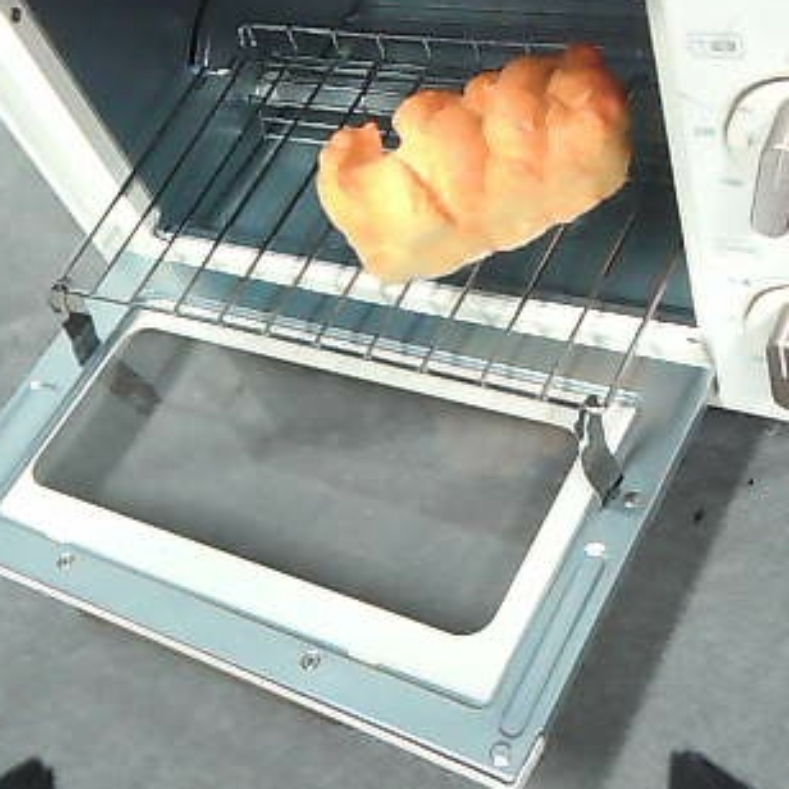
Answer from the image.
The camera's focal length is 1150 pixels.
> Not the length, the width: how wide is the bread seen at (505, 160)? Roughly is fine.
2 inches
